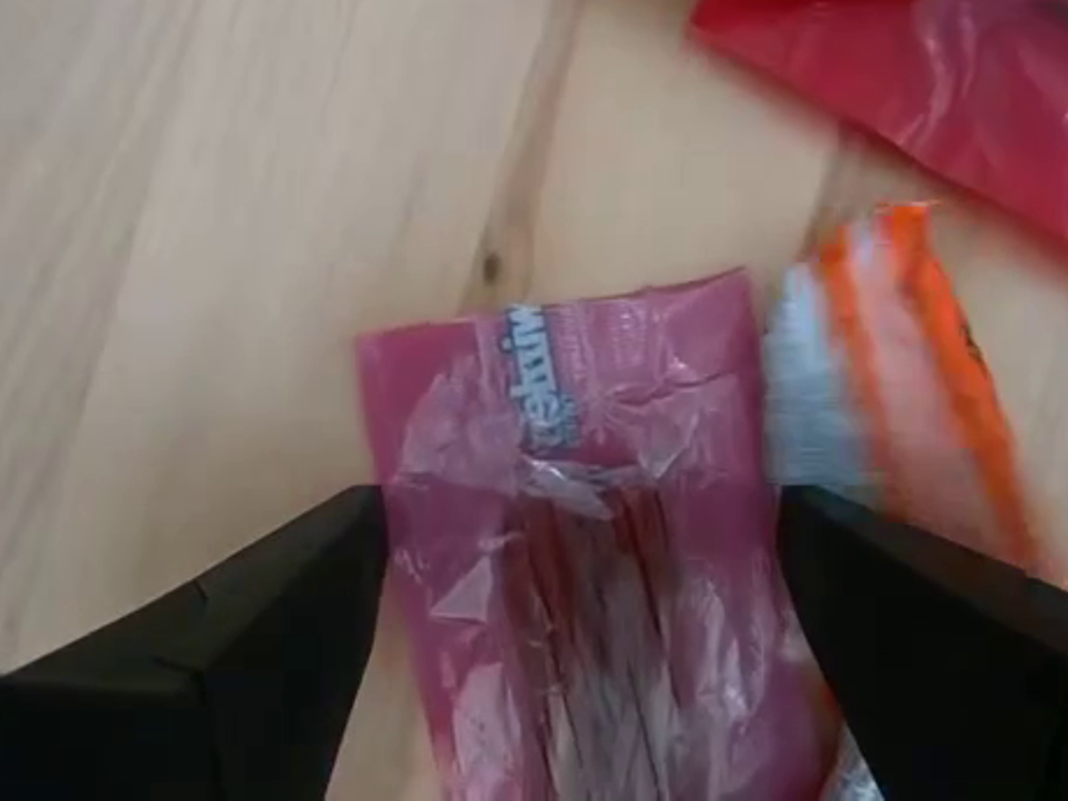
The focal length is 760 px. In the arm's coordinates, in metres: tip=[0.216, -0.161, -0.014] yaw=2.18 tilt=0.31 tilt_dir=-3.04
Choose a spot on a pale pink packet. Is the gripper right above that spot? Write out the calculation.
Pale pink packet: pixel (586, 511)
Where the gripper would land: (579, 522)
Error right in the picture ≈ 0.000 m
Error up in the picture ≈ 0.003 m
Picture right, in the arm's axes = (cos(yaw), sin(yaw)) = (cos(2.18), sin(2.18)) = (-0.572, 0.820)
Picture up, in the arm's axes = (-sin(yaw), cos(yaw)) = (-0.820, -0.572)
Move = error right × picture right + error up × picture up = 0.000 × (-0.572, 0.820) + 0.003 × (-0.820, -0.572) = (-0.002, -0.002) m
Target = tip + move = (0.216, -0.161) + (-0.002, -0.002) = (0.214, -0.163) m
Length of the move = √((-0.002)² + (-0.002)²) = 0.003 m
Lined up (within 0.02 m)? 0.003 < 0.02, so yes
